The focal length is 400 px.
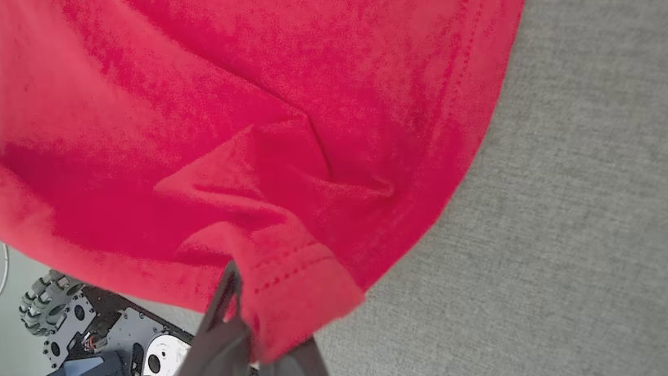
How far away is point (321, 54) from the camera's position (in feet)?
0.48

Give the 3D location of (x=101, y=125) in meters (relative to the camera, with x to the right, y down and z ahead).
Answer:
(-0.112, -0.031, 0.181)

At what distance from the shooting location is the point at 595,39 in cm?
12.8

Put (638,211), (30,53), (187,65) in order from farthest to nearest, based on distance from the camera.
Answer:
1. (30,53)
2. (187,65)
3. (638,211)

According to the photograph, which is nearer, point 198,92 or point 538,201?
point 538,201

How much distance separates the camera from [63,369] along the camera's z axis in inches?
21.98

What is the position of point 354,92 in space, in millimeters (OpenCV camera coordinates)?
(7, -33, 145)

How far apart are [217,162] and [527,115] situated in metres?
0.11

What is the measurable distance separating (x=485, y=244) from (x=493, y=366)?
0.154 feet

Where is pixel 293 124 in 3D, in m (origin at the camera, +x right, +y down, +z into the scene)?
(-0.015, -0.023, 0.149)

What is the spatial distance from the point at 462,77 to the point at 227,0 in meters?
0.09

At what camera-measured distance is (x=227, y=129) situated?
159 millimetres

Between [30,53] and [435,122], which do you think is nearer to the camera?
[435,122]

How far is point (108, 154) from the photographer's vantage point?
0.18m

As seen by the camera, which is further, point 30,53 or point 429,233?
point 30,53

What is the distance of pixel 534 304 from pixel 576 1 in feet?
0.30

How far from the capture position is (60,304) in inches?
22.22

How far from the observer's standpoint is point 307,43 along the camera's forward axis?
0.481ft

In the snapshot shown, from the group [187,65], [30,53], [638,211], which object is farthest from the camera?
[30,53]

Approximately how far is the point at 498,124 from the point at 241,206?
90 mm

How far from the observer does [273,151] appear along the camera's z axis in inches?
5.98

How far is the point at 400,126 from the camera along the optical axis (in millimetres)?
144
